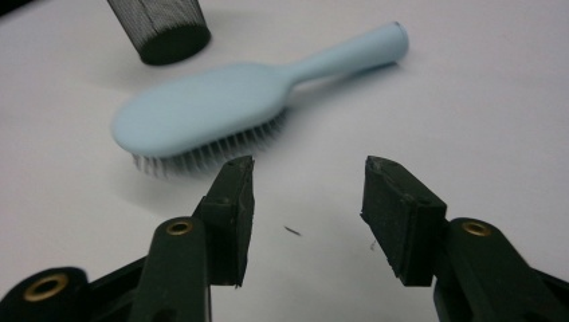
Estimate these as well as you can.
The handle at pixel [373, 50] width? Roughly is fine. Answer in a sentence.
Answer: The physical width of the handle at pixel [373, 50] comes out to 2 centimeters.
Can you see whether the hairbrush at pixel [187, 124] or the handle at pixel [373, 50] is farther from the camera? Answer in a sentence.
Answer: Given the hairbrush at pixel [187, 124] and the handle at pixel [373, 50], the farther one from the lens is the handle.
